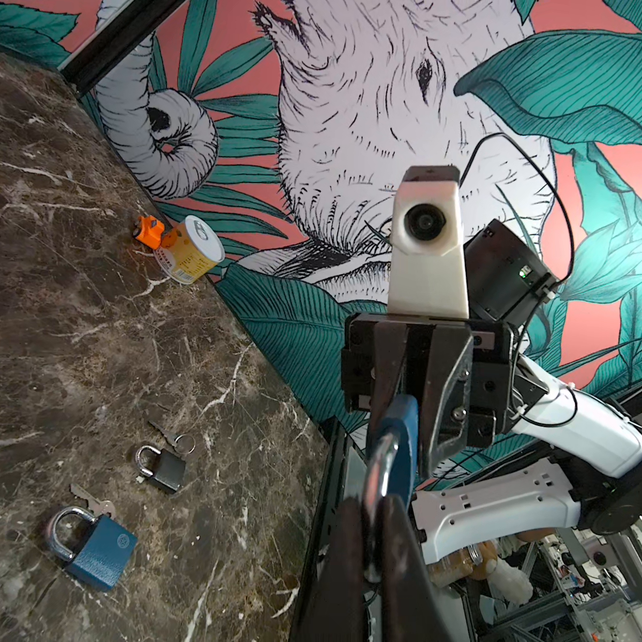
Prompt: Sideways move to line up with the dark grey padlock at x=165, y=475, please. (Unit: cm) Use a full sentence.
Response: For the fingers to line up with the dark grey padlock at x=165, y=475, the hand should shift 19.4 cm to the left.

Prompt: You're looking through the wrist camera. How would you move to aim straight at the blue metal padlock at x=98, y=565? (Unit: cm) Use a full sentence.
Response: Aiming the tool tip at the blue metal padlock at x=98, y=565 without moving forward requires 19.5 cm to the left and 18.4 cm down.

Prompt: If the end effector travels 11 cm straight along where it's pointed, does it stop short of the dark grey padlock at x=165, y=475?
Response: yes

Prompt: Distance of the blue metal padlock at x=98, y=565 from the lens? (Unit: cm) Use a full sentence.
Response: The camera is separated from the blue metal padlock at x=98, y=565 by 26.0 cm.

